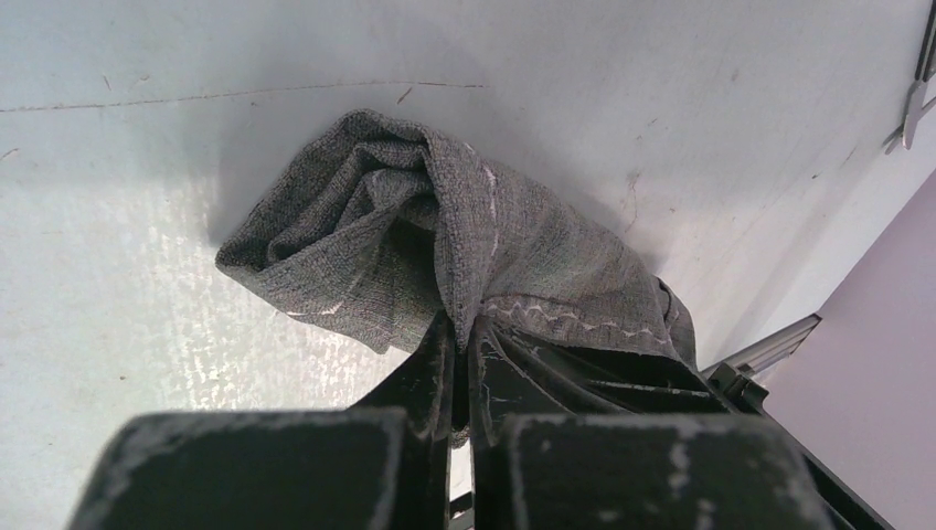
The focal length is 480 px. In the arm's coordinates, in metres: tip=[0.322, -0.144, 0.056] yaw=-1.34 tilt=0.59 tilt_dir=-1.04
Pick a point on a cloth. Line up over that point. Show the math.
Cloth: at (397, 231)
Where the gripper would land: (429, 281)
Error right in the picture ≈ -0.008 m
Error up in the picture ≈ 0.023 m
Picture right, in the arm's axes = (cos(yaw), sin(yaw)) = (cos(-1.34), sin(-1.34)) = (0.229, -0.973)
Picture up, in the arm's axes = (-sin(yaw), cos(yaw)) = (0.973, 0.229)
Move = error right × picture right + error up × picture up = -0.008 × (0.229, -0.973) + 0.023 × (0.973, 0.229) = (0.021, 0.013) m
Goal = tip + move = (0.322, -0.144) + (0.021, 0.013) = (0.343, -0.131) m
Distance to move = √(0.021² + 0.013²) = 0.025 m
Already lined up (within 0.02 m)? 0.025 ≥ 0.02, so no
